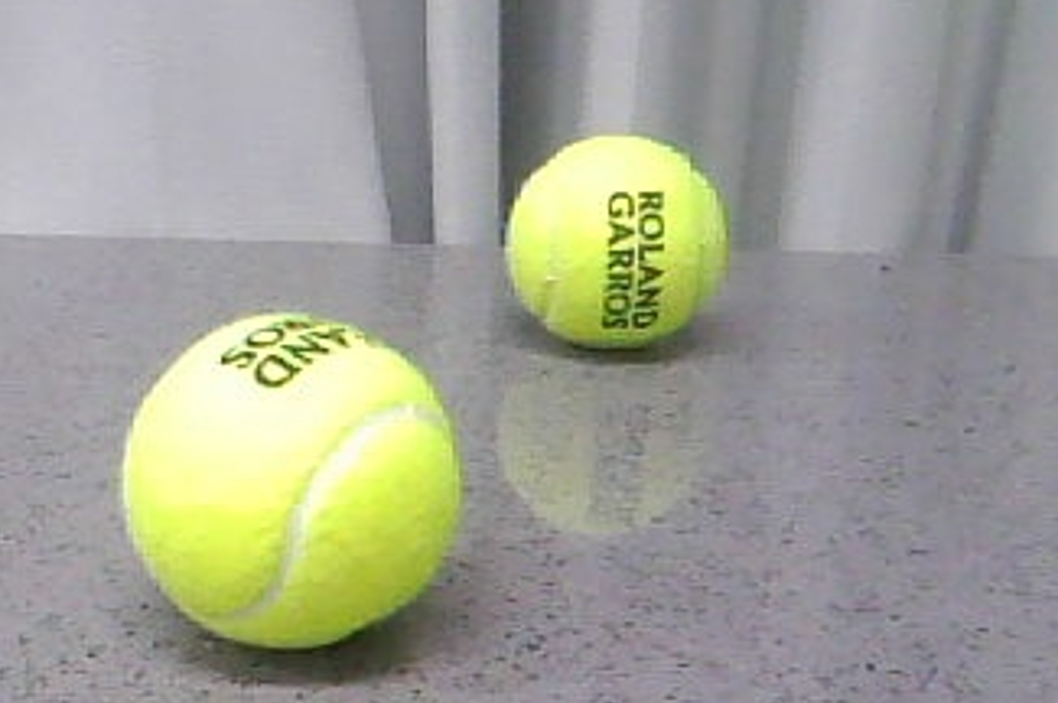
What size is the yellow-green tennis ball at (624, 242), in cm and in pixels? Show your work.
Actual size ≈ 6.9 cm
Endpoints: (506, 242), (724, 242)
Apparent size = 724 - 506 = 218 px
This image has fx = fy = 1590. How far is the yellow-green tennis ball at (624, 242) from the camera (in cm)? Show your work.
Depth = focal length * actual size / apparent size = 1590 * 6.9 / 218 = 50.3 cm
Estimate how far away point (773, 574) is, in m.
0.368
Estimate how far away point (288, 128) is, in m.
0.645
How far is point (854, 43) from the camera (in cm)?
62.2
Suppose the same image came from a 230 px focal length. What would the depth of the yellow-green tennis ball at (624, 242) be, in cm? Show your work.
Depth = focal length * actual size / apparent size = 230 * 6.9 / 218 = 7.3 cm
